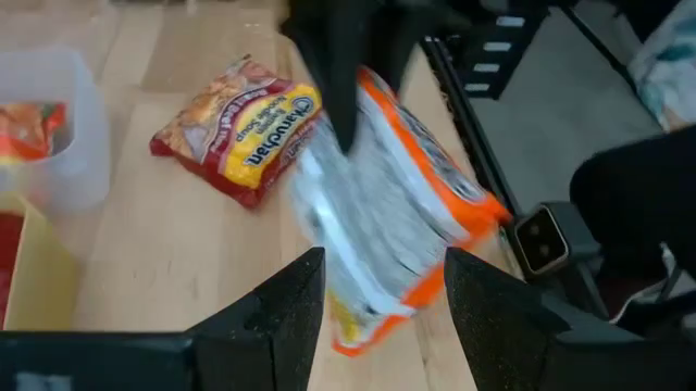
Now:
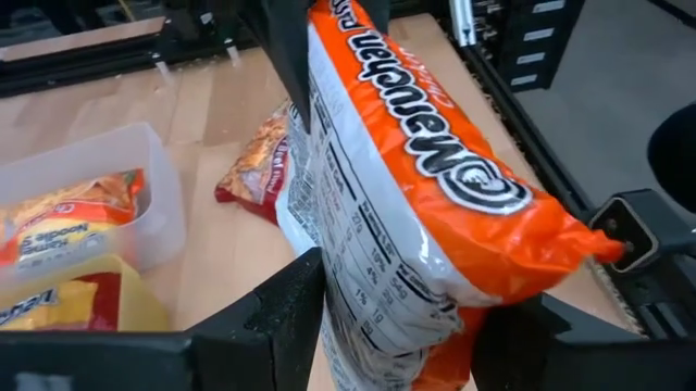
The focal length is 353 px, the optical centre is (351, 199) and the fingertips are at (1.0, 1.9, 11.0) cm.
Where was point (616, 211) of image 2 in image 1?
[540, 218]
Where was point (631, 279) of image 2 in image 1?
[541, 280]
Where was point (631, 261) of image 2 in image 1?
[544, 263]
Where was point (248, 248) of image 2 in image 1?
[181, 207]
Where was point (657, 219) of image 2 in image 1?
[571, 230]
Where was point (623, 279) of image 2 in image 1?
[536, 280]
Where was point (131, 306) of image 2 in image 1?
[32, 254]
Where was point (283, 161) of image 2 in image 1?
[231, 122]
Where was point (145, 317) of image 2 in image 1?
[50, 267]
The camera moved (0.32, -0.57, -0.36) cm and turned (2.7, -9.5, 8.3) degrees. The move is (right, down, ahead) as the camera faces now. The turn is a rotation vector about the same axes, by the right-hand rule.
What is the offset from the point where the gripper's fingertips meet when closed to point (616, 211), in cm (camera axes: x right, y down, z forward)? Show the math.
In image 1: (540, 218)
Lens distortion: small, but there's too little parallax to triangulate reliably
Depth by eye ≈ 25.0 cm
Right of the camera ≈ 19.0 cm
Down from the camera ≈ 0.9 cm
From the fingertips = (right, down, depth) - fingertips = (19.0, 0.9, 25.0) - (1.0, 1.9, 11.0) = (18.0, -1.0, 14.0) cm
Would closing now pinch that exact spot? no
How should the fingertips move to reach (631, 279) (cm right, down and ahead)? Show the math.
In image 1: (541, 280)
Lens distortion: small
With the camera's turn undone = (541, 280) rotated by (-2.7, 9.5, -8.3) degrees = (640, 272)
Disparity in x = 640 - 631 = 9 px, too small to triangulate
Depth by eye ≈ 25.3 cm
Right of the camera ≈ 20.4 cm
Down from the camera ≈ 5.8 cm
From the fingertips = (right, down, depth) - fingertips = (20.4, 5.8, 25.3) - (1.0, 1.9, 11.0) = (19.4, 3.9, 14.3) cm
Would closing now pinch that exact spot? no
